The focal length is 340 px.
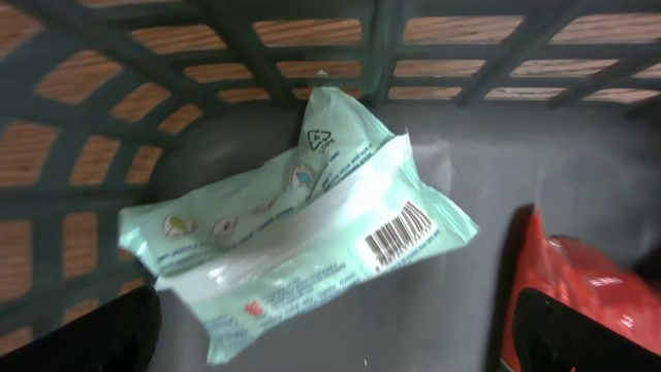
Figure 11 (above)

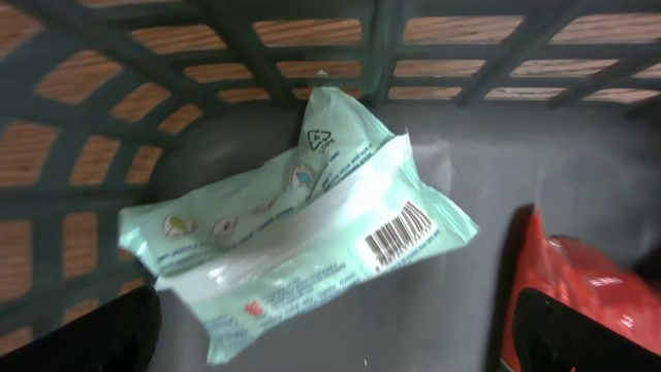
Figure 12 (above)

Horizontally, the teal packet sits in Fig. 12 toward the left.
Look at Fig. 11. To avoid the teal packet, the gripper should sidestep right.
